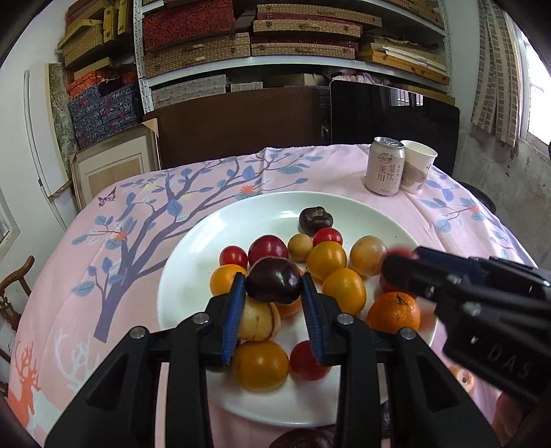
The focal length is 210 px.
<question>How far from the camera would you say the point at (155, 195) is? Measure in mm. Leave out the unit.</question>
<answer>355</answer>
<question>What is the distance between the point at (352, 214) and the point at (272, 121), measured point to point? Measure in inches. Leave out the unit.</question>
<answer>33</answer>
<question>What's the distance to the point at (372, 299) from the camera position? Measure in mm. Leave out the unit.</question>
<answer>172</answer>
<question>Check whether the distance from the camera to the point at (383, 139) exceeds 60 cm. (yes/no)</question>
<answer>no</answer>
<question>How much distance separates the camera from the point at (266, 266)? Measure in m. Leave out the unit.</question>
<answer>0.11</answer>
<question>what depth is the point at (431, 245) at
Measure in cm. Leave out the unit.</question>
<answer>22</answer>
